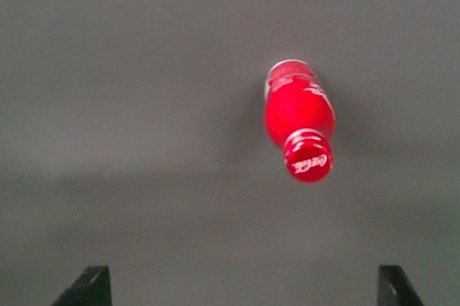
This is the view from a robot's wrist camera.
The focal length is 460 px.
What lateral direction should the gripper take to retreat from the slim red coke bottle?
left
Which way must the red cap located at (307, 155) move to be centred horizontally in the photo, right or left?
left
In which vertical direction, as seen in the image, should the gripper move to get farther from the slim red coke bottle?
down
